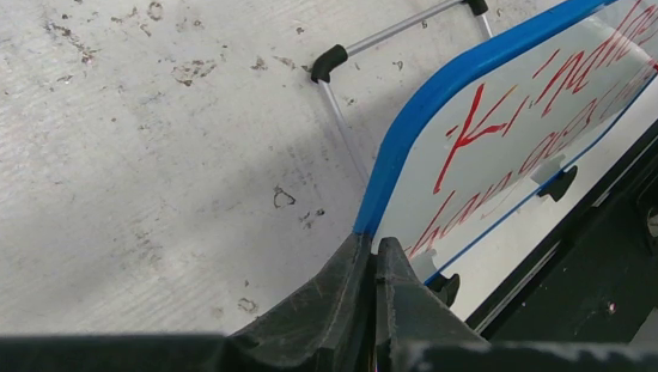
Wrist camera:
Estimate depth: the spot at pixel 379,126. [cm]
32.2 cm
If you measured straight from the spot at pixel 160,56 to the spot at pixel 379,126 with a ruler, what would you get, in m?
0.131 m
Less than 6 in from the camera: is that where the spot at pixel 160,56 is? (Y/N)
N
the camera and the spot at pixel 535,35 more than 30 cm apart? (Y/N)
N
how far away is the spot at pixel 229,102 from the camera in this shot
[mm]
274 mm
